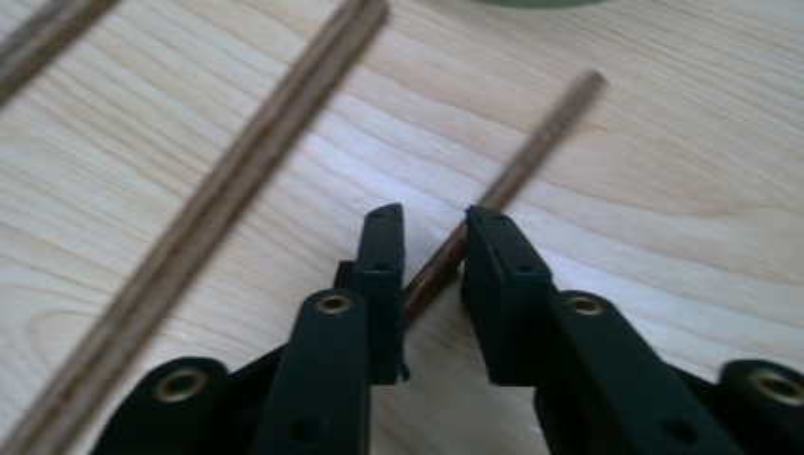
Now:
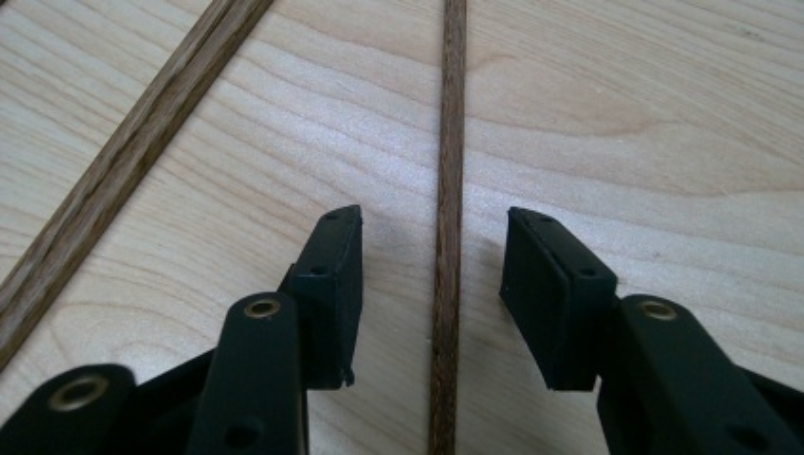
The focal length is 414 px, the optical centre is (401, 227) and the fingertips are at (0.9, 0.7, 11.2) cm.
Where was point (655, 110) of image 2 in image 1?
[748, 193]
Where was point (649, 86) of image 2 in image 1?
[740, 167]
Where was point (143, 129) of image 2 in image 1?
[232, 183]
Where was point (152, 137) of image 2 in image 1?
[241, 191]
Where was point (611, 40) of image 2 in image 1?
[700, 119]
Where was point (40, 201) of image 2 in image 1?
[118, 254]
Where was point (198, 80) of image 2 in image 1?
[289, 132]
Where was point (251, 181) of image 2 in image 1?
[342, 244]
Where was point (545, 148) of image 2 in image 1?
[641, 226]
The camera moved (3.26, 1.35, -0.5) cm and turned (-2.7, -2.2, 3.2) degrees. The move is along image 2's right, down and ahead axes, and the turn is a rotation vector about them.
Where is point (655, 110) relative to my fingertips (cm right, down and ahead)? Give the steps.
Same point in image 1: (748, 193)
Lens distortion: small
Corrected for the turn = (748, 193) rotated by (2.7, 2.2, -3.2) degrees = (775, 151)
Shift in x = 775 − 655 = 120 px
Pixels from centre = 775 − 401 = 374 px
Depth = (focal length × move right − pixels from centre × move ahead) ÷ shift = (414 × 3.26 − 374 × (-0.5)) ÷ 120 = (1349.64 − (-187)) ÷ 120 = 1536.64 ÷ 120 = 12.8 cm
Right of the camera = (x − centre x) × depth ÷ focal length = (655 − 401) × 12.8 ÷ 414 = 7.9 cm
Down from the camera = (y − centre y) × depth ÷ focal length = (110 − 227) × 12.8 ÷ 414 = -3.6 cm
From the fingertips = (right, down, depth) − fingertips = (7.9, -3.6, 12.8) − (0.9, 0.7, 11.2) = (7.0, -4.3, 1.6) cm
Between the fingers? no
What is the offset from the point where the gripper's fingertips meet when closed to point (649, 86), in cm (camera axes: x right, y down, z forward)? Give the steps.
Same point in image 1: (740, 167)
Lens distortion: small
Corrected for the turn = (740, 167) rotated by (2.7, 2.2, -3.2) degrees = (766, 124)
Shift in x = 766 − 649 = 117 px
Pixels from centre = 766 − 401 = 365 px
Depth = (focal length × move right − pixels from centre × move ahead) ÷ shift = (414 × 3.26 − 365 × (-0.5)) ÷ 117 = (1349.64 − (-182.5)) ÷ 117 = 1532.14 ÷ 117 = 13.1 cm
Right of the camera = (x − centre x) × depth ÷ focal length = (649 − 401) × 13.1 ÷ 414 = 7.8 cm
Down from the camera = (y − centre y) × depth ÷ focal length = (86 − 227) × 13.1 ÷ 414 = -4.5 cm
From the fingertips = (right, down, depth) − fingertips = (7.8, -4.5, 13.1) − (0.9, 0.7, 11.2) = (6.9, -5.2, 1.9) cm
Between the fingers? no
